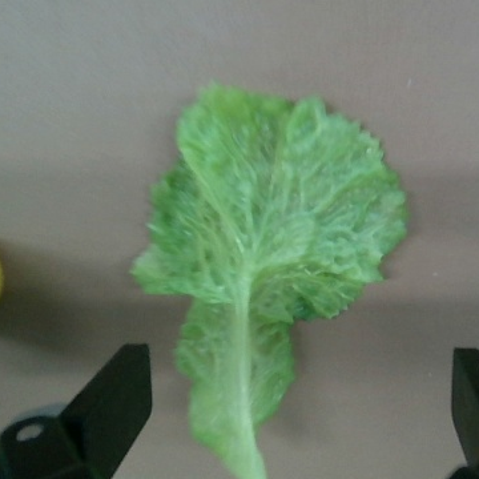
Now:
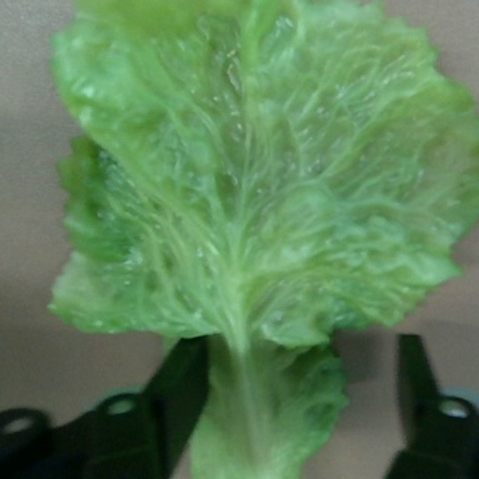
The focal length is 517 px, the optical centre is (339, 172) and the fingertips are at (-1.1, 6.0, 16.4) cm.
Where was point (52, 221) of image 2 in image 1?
[138, 226]
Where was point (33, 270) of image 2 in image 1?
[120, 257]
